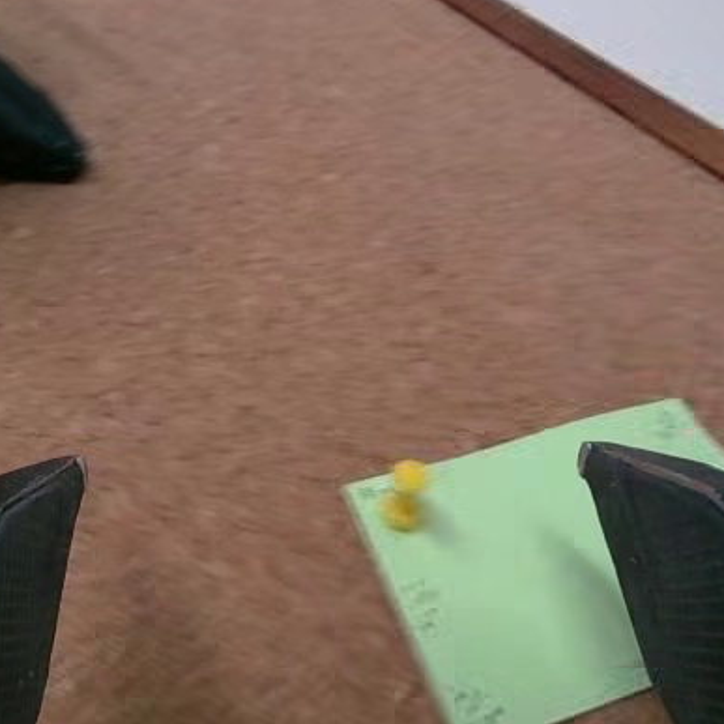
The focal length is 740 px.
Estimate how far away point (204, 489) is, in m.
0.143
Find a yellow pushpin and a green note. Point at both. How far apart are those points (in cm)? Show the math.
Yellow pushpin: at (401, 509), depth ≈ 13.5 cm
Green note: at (502, 586), depth ≈ 13.1 cm
Difference across the image ≈ 2.2 cm
Depth difference = 13.5 - 13.1 = 0.4 cm
Total distance = √(difference across the image² + depth difference²) = √(2.2² + 0.4²) = 2.2 cm
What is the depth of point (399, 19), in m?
0.264
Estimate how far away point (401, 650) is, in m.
0.124
